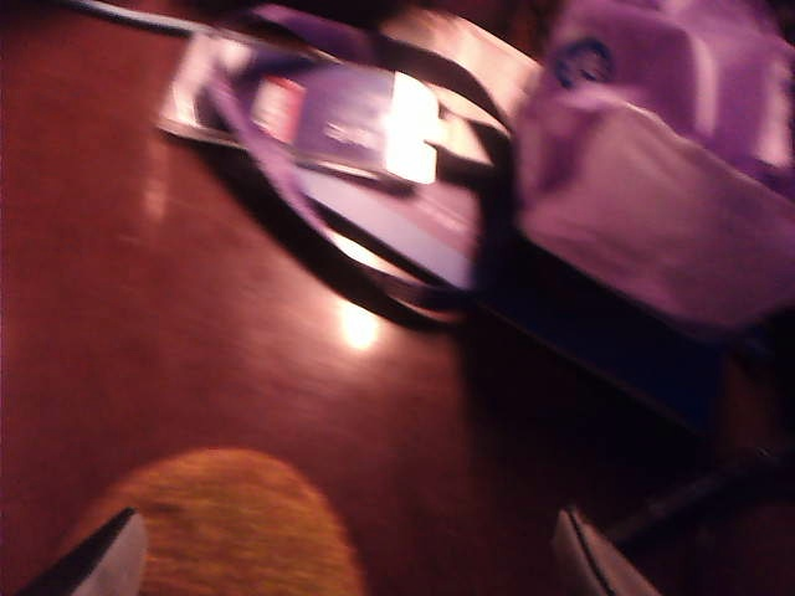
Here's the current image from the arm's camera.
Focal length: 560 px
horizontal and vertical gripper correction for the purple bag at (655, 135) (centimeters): right by 8.0, then up by 3.5
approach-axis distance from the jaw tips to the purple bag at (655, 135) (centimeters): 10.6
